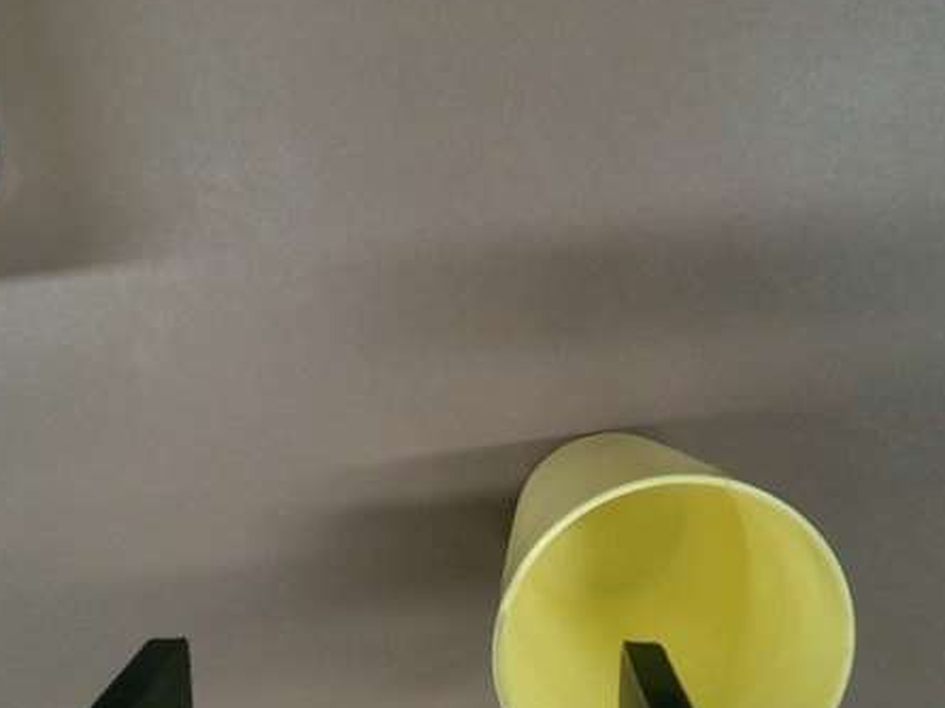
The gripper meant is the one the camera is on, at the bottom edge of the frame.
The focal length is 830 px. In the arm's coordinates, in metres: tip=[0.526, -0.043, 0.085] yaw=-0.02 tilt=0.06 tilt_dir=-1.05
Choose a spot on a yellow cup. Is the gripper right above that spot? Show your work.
Yellow cup: pixel (641, 543)
Going straight down, the gripper lands at: (413, 552)
Gap right in the picture ≈ 0.068 m
Gap up in the picture ≈ 0.002 m
Picture right, in the arm's axes = (cos(yaw), sin(yaw)) = (cos(-0.02), sin(-0.02)) = (1.000, -0.020)
Picture up, in the arm's axes = (-sin(yaw), cos(yaw)) = (0.020, 1.000)
Move = gap right × picture right + gap up × picture up = 0.068 × (1.000, -0.020) + 0.002 × (0.020, 1.000) = (0.068, 0.001) m
Target = tip + move = (0.526, -0.043) + (0.068, 0.001) = (0.594, -0.042) m
Length of the move = √(0.068² + 0.001²) = 0.068 m
Lined up (within 0.02 m)? 0.068 ≥ 0.02, so no
